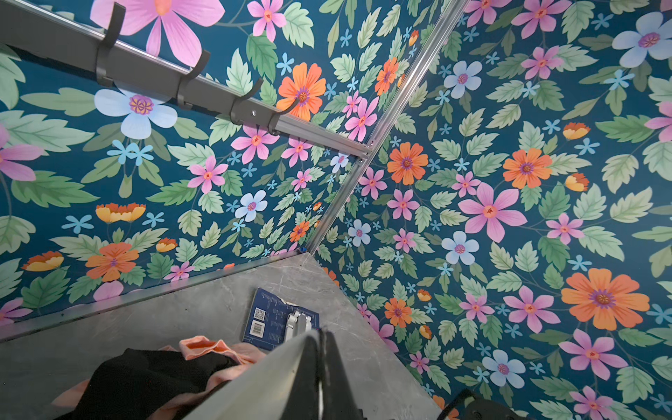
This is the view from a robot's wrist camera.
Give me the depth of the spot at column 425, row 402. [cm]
~61.4 cm.

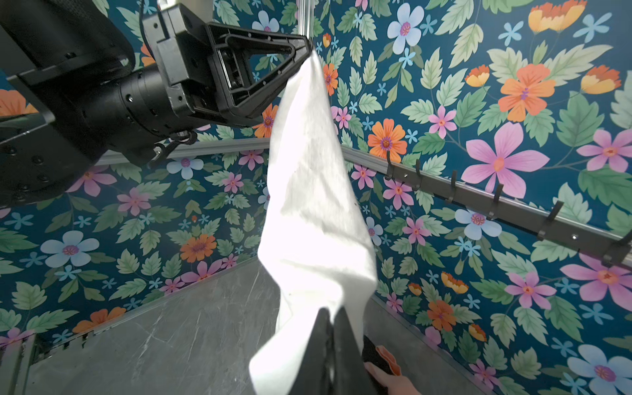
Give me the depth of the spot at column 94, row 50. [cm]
~16.8 cm.

